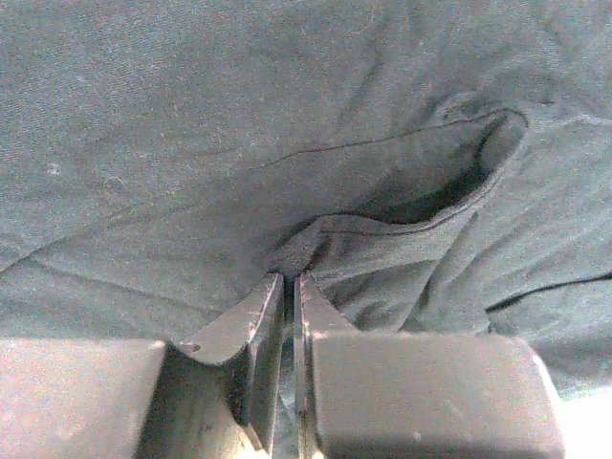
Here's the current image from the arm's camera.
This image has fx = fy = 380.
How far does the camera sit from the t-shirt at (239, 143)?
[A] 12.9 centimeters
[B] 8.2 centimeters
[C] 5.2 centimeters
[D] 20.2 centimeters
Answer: A
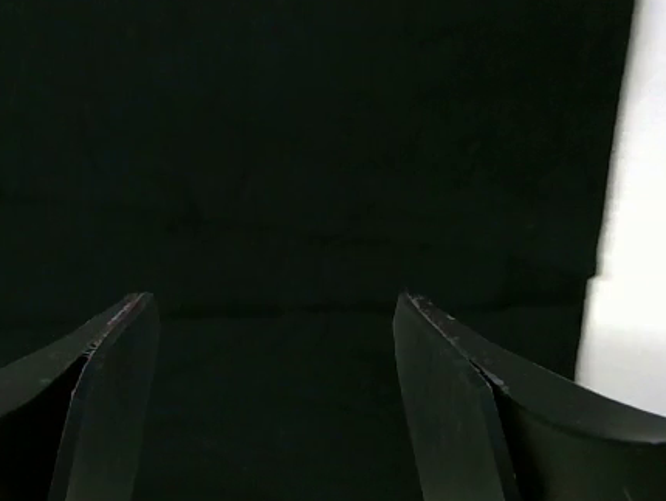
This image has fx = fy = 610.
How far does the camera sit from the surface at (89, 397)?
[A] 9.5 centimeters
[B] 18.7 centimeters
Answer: A
